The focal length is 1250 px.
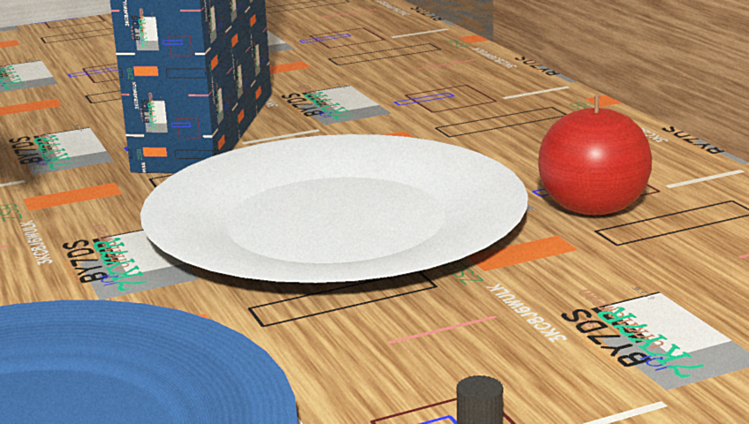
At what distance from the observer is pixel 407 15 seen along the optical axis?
1.184 meters

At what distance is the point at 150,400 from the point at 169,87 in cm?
29.6

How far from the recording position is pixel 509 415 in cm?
53.1

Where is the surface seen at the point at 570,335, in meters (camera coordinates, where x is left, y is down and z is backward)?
(-0.093, 0.059, -0.594)

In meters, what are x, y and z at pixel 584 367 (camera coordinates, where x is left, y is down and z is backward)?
(-0.095, 0.070, -0.566)

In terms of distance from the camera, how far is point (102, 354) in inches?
22.73

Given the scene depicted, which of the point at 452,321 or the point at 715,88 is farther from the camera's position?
the point at 715,88

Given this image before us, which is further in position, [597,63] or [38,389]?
[597,63]

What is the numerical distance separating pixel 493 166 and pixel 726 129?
396 millimetres

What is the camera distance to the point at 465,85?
971 millimetres

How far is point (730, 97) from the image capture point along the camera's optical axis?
106.6cm

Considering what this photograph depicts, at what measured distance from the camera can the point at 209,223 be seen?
0.717 metres

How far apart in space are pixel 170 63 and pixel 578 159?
0.265 m

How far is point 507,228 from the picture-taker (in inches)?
26.52

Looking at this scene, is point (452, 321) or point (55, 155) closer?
point (452, 321)

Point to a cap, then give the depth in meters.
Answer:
(480, 400), 0.510 meters

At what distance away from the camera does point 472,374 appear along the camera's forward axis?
56.4cm

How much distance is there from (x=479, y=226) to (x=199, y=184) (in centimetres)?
18.2
